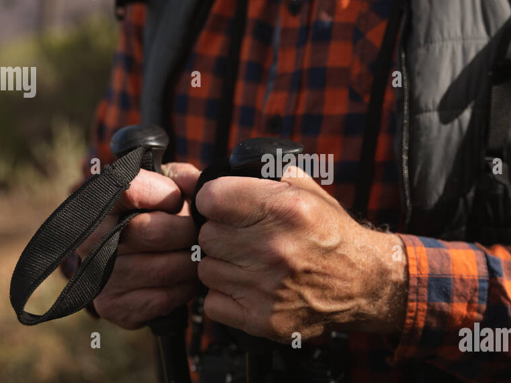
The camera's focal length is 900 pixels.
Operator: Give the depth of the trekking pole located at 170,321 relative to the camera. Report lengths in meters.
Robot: 0.590 m
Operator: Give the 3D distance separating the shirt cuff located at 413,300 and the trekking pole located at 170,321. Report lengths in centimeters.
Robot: 15.9 cm
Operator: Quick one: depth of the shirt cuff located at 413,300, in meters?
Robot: 0.569 m
